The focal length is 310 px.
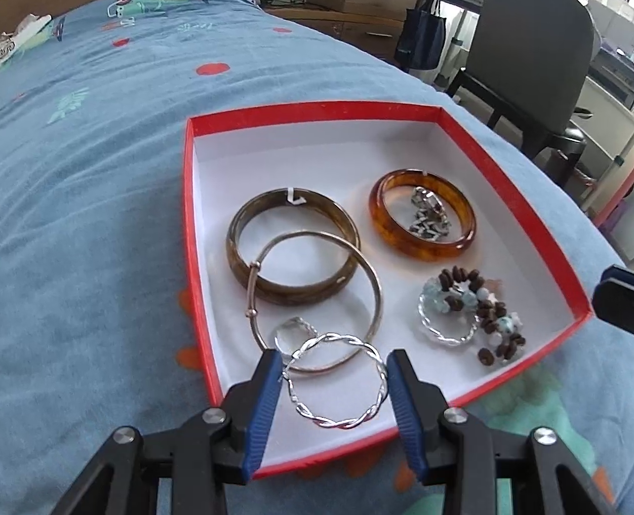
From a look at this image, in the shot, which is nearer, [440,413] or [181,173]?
[440,413]

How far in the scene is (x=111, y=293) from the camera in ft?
0.448

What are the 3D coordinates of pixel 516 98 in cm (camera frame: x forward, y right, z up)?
(70.3, 58.5, 49.0)

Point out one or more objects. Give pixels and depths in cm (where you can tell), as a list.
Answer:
- thin plain silver bangle (319, 300)
- dark olive-brown bangle (294, 244)
- small clear ring (294, 330)
- amber bangle (423, 221)
- twisted silver bangle (337, 381)
- red box (496, 175): 19.2 cm

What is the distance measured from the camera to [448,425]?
6.8 centimetres

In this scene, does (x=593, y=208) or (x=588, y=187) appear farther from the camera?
(x=593, y=208)

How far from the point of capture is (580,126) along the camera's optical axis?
3.038 feet

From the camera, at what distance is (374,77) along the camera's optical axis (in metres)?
0.348

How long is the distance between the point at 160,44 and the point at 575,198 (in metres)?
1.483

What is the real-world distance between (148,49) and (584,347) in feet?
2.276

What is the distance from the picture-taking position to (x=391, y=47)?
1.447 meters

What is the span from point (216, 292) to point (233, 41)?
48.9 centimetres

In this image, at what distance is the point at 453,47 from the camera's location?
4.329ft

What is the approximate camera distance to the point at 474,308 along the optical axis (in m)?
0.156

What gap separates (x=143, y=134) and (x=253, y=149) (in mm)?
108

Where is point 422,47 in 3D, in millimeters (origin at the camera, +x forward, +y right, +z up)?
(1250, 512, 1076)

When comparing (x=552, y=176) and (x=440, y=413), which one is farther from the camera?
(x=552, y=176)

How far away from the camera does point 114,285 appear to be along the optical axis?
139mm
